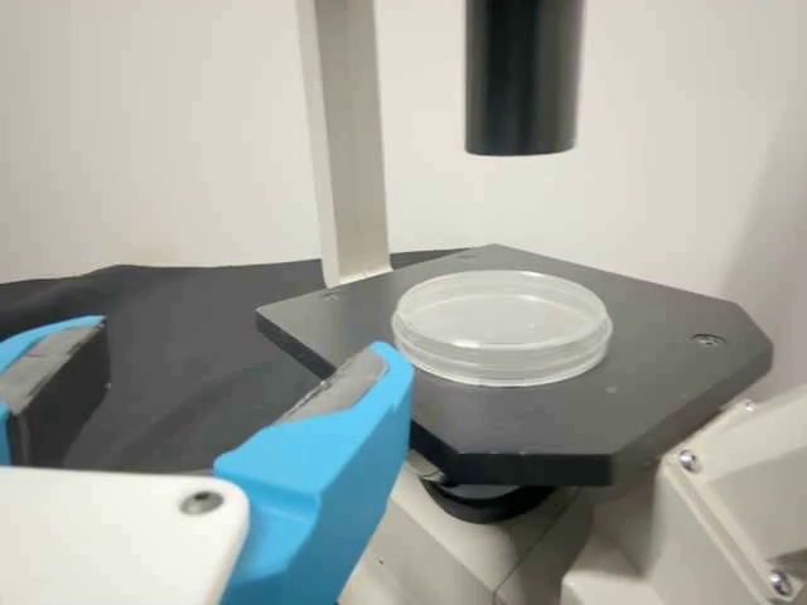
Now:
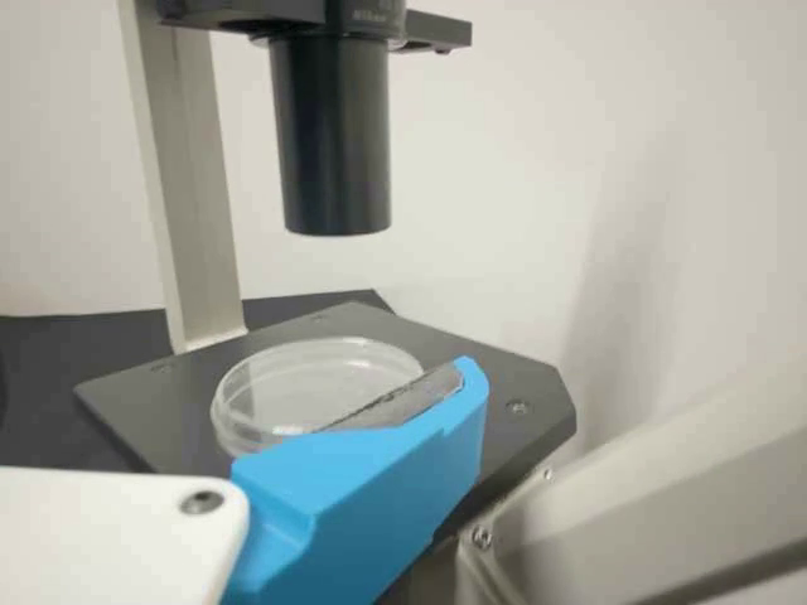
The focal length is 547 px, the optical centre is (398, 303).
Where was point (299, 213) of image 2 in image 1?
[482, 132]
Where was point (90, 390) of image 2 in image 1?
[270, 311]
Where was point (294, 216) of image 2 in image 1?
[476, 135]
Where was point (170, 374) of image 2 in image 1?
[338, 301]
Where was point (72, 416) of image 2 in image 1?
[213, 355]
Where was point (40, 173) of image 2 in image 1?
[176, 133]
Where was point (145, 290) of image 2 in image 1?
[266, 246]
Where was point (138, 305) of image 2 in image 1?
[259, 260]
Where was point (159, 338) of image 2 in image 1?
[282, 289]
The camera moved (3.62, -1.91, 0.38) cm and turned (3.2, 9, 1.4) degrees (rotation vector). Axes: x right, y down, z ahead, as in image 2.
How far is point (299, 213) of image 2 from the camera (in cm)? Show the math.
In image 1: (482, 132)
Lens distortion: small
With the camera's turn undone = (482, 132) rotated by (-3.2, -9, -1.4) degrees = (391, 166)
Disparity in x = 391 − 299 = 92 px
Pixels from centre = 391 − 398 = -7 px
Depth = (focal length × move right − pixels from centre × move ahead) / disparity = (547 × 3.62 − (-7) × 0.38) / 92 = (1980.14 − (-2.66)) / 92 = 1982.8 / 92 = 21.6 cm
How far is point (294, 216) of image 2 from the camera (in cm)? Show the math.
In image 1: (476, 135)
Lens distortion: small
With the camera's turn undone = (476, 135) rotated by (-3.2, -9, -1.4) degrees = (385, 169)
Disparity in x = 385 − 294 = 91 px
Pixels from centre = 385 − 398 = -13 px
Depth = (focal length × move right − pixels from centre × move ahead) / disparity = (547 × 3.62 − (-13) × 0.38) / 91 = (1980.14 − (-4.94)) / 91 = 1985.08 / 91 = 21.8 cm
